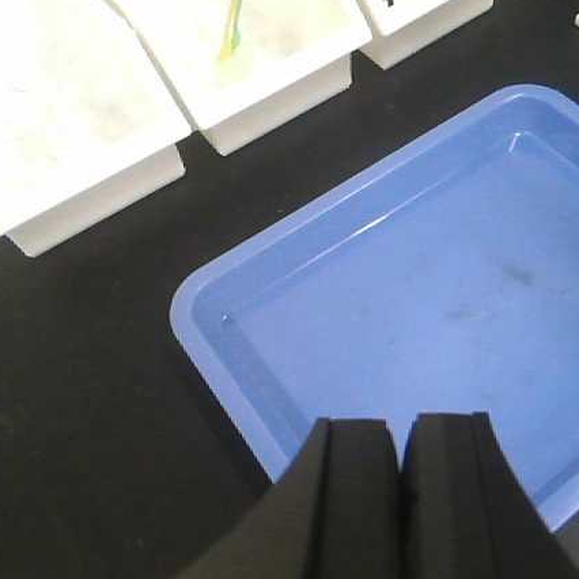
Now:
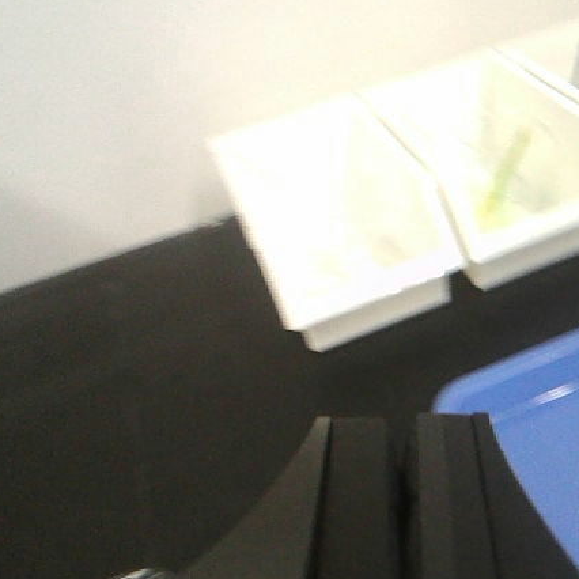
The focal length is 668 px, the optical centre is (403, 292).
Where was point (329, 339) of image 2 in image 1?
[45, 239]
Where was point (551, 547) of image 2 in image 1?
on the gripper
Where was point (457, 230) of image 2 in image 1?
[173, 89]
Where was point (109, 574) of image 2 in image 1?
out of view
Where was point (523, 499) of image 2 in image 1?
on the gripper
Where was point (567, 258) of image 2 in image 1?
[316, 106]
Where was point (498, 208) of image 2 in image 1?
[235, 53]
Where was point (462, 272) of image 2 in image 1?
[201, 135]
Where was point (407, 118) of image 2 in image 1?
out of view
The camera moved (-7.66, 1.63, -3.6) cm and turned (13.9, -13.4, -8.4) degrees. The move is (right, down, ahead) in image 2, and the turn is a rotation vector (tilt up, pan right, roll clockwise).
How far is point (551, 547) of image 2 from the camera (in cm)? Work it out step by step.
Same point in image 1: it moves with the camera, so can't triangulate
Depth ≈ 8.4 cm
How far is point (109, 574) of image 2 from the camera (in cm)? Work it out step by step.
Same point in image 1: out of view, so can't triangulate
Depth ≈ 45.7 cm
